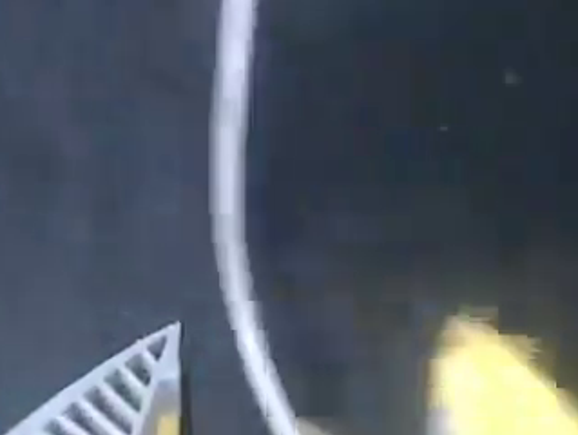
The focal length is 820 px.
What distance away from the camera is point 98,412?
10.8 centimetres

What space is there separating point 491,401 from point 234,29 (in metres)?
0.071

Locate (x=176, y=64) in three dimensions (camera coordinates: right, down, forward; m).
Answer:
(-0.019, -0.026, 0.137)

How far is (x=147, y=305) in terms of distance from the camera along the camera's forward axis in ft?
0.490

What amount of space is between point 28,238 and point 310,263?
0.051 meters

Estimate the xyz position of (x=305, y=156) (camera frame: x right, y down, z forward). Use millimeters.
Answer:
(3, -10, 142)

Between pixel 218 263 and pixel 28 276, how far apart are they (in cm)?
3.4

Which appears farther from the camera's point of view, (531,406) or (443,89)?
(443,89)

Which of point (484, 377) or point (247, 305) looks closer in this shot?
point (484, 377)

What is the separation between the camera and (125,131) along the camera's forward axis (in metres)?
0.141

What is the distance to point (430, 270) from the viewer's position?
14.8 cm

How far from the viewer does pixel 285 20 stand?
0.135 metres

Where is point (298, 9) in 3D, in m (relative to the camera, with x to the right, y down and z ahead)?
(0.001, -0.034, 0.135)

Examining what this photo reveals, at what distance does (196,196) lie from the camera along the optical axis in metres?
0.144

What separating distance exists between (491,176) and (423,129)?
0.015m

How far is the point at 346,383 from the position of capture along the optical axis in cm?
15.4

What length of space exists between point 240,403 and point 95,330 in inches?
1.20

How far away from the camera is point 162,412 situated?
0.114 meters

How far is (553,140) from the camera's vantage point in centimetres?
14.1

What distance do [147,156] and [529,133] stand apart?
6.5cm
